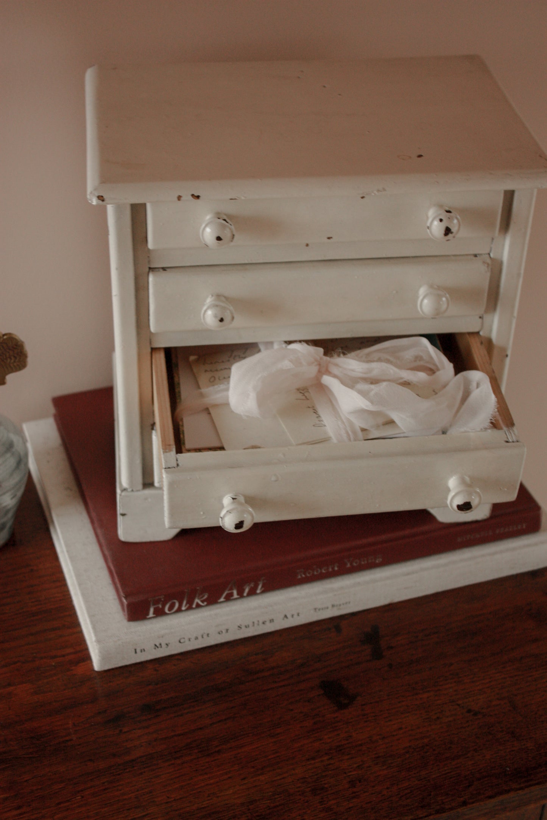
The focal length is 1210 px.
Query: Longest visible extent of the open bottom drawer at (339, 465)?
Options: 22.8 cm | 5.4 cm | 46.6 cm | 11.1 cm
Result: 22.8 cm
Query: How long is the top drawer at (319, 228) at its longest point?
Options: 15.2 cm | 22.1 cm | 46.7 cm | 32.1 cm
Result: 22.1 cm
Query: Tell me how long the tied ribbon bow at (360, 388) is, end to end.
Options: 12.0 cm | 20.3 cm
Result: 20.3 cm
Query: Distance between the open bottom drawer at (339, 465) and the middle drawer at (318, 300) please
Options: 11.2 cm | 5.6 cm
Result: 11.2 cm
